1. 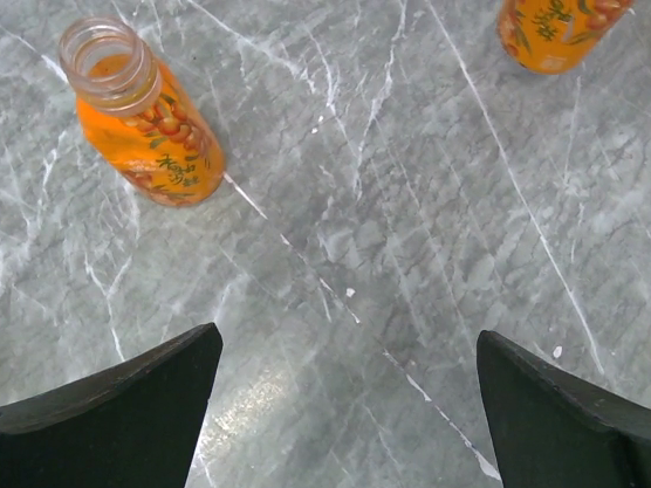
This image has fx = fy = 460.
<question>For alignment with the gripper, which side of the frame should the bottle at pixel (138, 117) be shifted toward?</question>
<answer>Right.</answer>
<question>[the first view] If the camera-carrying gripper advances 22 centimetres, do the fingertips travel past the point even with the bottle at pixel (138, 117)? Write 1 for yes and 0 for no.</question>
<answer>1</answer>
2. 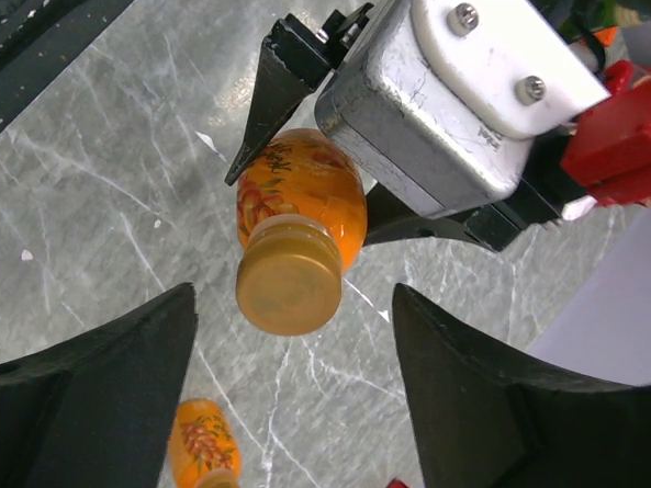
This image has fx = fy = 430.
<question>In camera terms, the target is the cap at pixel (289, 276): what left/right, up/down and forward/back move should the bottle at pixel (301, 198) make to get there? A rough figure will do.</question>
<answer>Left by 0 centimetres; down by 3 centimetres; back by 3 centimetres.</answer>
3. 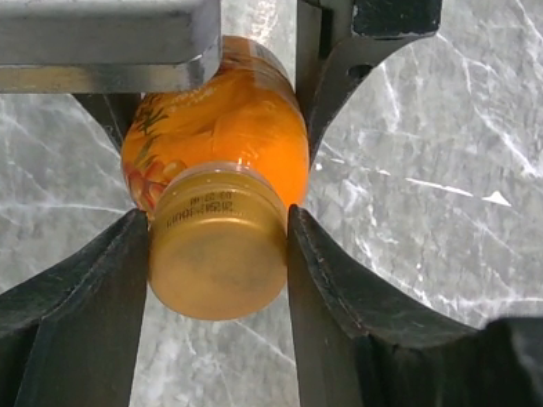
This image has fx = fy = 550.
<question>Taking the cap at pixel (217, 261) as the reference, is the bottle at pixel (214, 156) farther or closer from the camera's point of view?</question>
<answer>Farther.</answer>
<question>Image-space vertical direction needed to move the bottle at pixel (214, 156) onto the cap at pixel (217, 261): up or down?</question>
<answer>Down.</answer>
